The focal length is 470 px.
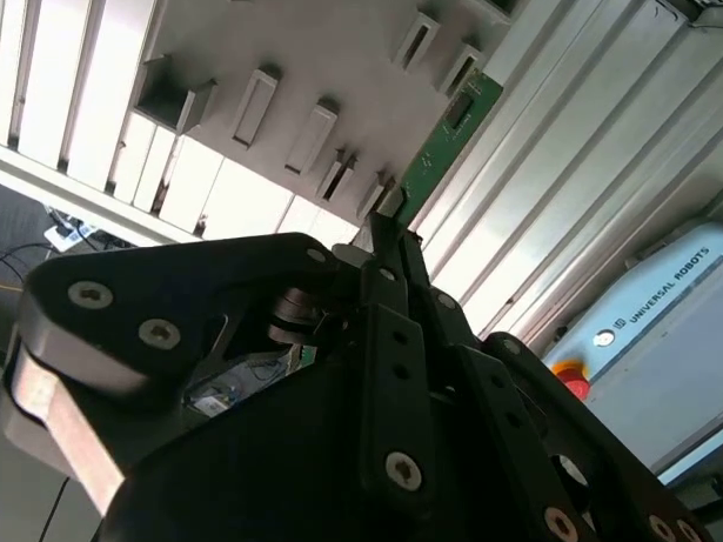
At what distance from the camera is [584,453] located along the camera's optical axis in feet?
0.33

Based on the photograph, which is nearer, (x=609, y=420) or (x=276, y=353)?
(x=276, y=353)

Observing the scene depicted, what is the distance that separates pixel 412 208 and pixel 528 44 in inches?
8.85

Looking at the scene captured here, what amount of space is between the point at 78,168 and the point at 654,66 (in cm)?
44.5

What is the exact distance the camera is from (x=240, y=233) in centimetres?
40.6

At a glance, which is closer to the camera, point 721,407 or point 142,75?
point 142,75

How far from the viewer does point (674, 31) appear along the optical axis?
1.023 feet

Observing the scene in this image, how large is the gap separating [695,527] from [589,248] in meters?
0.35

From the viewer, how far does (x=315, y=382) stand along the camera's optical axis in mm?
84

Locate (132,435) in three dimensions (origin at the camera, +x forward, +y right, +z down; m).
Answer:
(0.068, -0.034, 0.024)

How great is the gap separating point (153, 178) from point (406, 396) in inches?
14.35

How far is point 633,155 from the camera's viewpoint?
0.36 metres

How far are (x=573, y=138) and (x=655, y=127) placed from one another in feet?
0.20

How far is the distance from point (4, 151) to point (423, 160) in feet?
1.24

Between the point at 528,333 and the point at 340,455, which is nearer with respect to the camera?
the point at 340,455

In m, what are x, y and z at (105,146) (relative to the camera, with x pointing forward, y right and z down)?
(0.369, -0.205, -0.100)

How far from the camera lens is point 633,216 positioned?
38.2cm

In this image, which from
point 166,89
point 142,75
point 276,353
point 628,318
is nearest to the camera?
point 276,353

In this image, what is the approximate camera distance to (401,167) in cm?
36.2

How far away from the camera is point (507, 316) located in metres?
0.44

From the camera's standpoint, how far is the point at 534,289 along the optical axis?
0.42 metres

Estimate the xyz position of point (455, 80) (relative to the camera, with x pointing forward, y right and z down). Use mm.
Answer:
(315, 64, -129)

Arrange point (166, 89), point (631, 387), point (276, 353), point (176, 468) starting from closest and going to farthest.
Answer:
1. point (176, 468)
2. point (276, 353)
3. point (166, 89)
4. point (631, 387)
